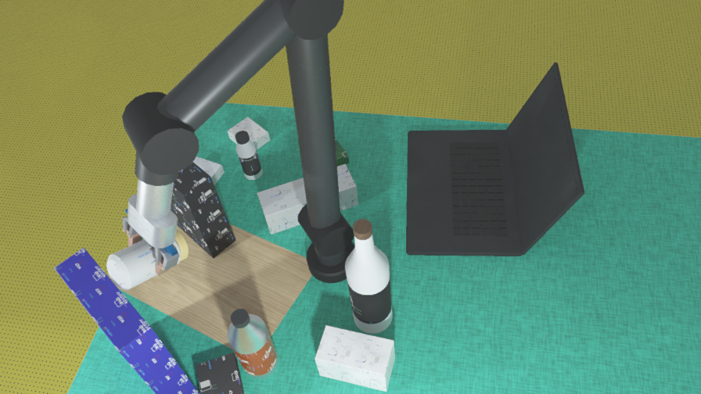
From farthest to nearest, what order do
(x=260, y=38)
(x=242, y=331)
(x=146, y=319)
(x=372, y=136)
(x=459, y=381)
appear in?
(x=372, y=136) > (x=146, y=319) > (x=459, y=381) > (x=242, y=331) > (x=260, y=38)

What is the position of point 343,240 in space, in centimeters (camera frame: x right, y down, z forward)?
(-1.4, 8.3, 119.6)

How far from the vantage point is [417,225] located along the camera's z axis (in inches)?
52.78

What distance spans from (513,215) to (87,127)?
81.14 inches

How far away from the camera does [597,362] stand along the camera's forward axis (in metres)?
1.135

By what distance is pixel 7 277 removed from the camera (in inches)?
89.22

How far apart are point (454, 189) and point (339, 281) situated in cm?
33.5

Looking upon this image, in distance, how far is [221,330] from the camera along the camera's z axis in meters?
1.239

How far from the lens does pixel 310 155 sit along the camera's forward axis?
3.350 feet

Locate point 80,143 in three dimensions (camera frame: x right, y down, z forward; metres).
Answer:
(-1.143, -0.227, 2.664)

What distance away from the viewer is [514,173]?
1.392 m

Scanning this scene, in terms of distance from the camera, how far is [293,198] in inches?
52.90

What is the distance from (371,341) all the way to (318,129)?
1.304 feet

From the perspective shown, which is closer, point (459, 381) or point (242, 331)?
point (242, 331)

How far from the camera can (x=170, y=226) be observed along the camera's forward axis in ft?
3.065

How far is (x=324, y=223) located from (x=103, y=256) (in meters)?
1.426

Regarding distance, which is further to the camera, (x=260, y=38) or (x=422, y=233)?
(x=422, y=233)

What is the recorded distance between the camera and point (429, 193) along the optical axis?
1.392 meters

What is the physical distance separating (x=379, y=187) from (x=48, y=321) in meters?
1.378

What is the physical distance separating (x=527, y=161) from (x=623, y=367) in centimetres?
45.3

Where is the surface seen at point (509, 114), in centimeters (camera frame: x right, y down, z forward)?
(64.8, -33.6, 255.8)

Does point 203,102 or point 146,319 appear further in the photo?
point 146,319

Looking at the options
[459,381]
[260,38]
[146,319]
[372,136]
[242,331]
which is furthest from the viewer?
[372,136]
